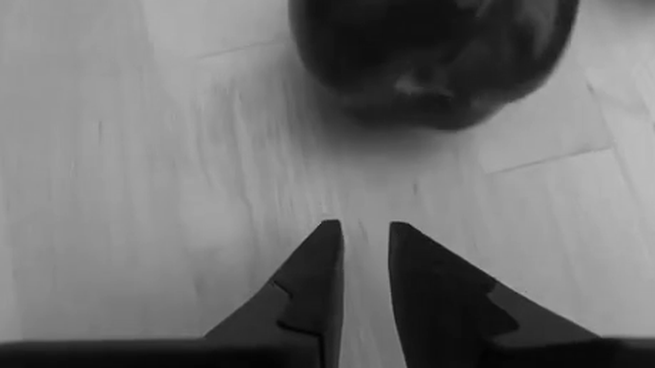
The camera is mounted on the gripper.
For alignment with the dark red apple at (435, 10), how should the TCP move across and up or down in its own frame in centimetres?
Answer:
1 right, then 5 up
